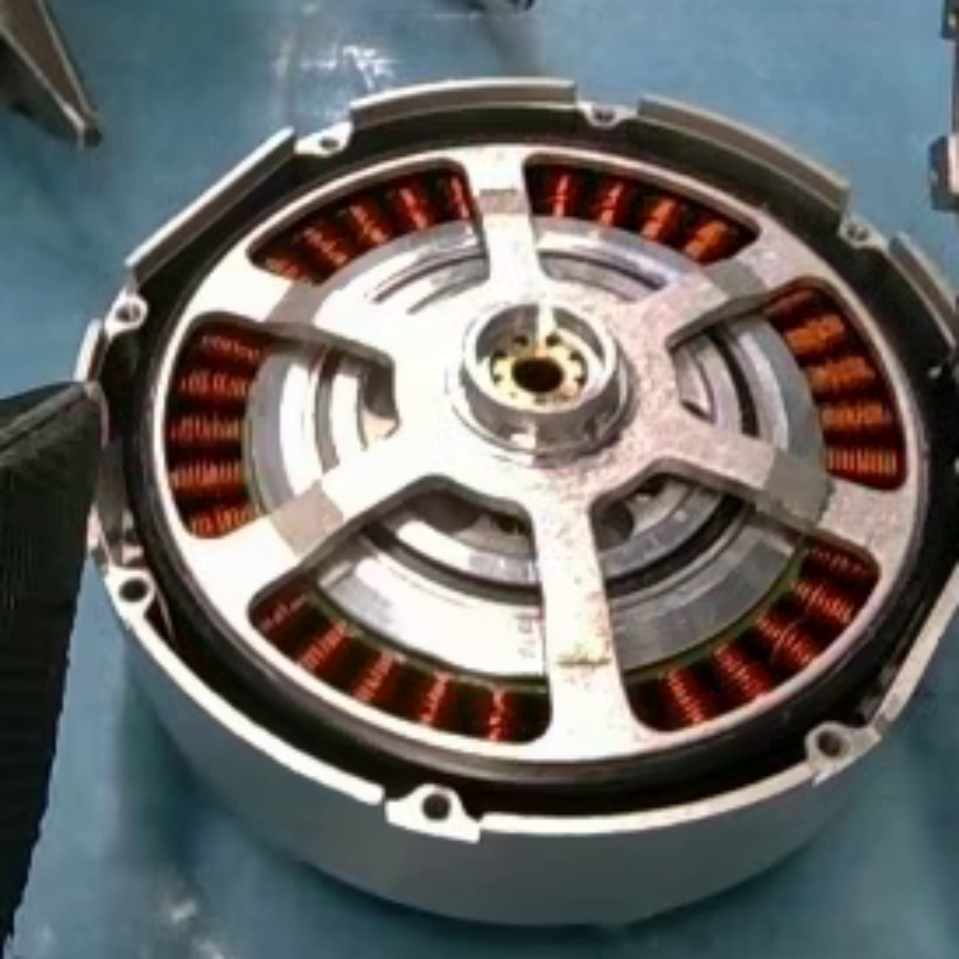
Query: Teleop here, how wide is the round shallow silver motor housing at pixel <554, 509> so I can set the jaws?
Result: roughly 8.9 cm
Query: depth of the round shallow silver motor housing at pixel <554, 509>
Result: roughly 13.2 cm
